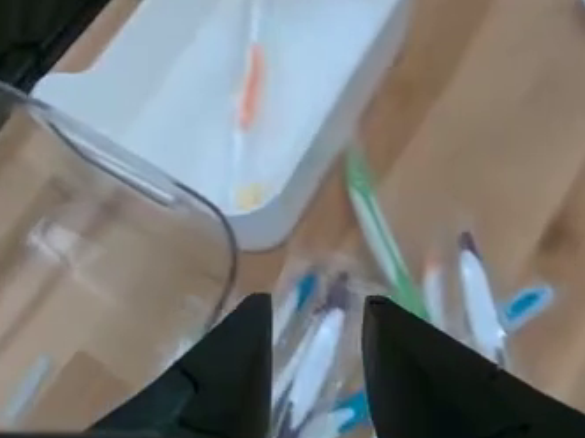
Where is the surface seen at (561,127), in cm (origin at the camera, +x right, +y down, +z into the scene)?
(15.2, -5.2, 33.1)

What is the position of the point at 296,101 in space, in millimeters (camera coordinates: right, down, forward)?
(2, -71, 344)

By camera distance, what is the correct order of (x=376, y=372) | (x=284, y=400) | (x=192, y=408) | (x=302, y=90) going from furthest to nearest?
(x=302, y=90), (x=284, y=400), (x=376, y=372), (x=192, y=408)

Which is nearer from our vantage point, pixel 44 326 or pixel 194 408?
pixel 194 408

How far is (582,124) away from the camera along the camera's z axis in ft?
1.084

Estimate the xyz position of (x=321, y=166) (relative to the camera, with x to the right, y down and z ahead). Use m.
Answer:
(0.015, -0.028, 0.309)

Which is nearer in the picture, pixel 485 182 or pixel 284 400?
pixel 284 400

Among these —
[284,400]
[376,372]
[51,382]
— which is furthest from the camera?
[51,382]

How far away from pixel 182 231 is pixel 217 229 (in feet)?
0.068

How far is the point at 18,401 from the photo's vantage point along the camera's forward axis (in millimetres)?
299

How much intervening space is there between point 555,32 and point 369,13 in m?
0.113

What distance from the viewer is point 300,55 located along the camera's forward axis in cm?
35.1

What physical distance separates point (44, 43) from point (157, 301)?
0.678ft

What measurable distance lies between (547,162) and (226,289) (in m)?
0.191

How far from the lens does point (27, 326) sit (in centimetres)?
31.3

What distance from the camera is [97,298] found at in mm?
316

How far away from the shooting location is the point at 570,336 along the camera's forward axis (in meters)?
0.289

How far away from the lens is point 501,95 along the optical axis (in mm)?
341

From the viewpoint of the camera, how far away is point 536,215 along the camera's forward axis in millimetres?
313

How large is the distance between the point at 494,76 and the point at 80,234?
263 millimetres

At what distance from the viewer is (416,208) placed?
32.0cm

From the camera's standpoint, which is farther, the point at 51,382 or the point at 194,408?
the point at 51,382

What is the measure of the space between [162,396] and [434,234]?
0.262 m
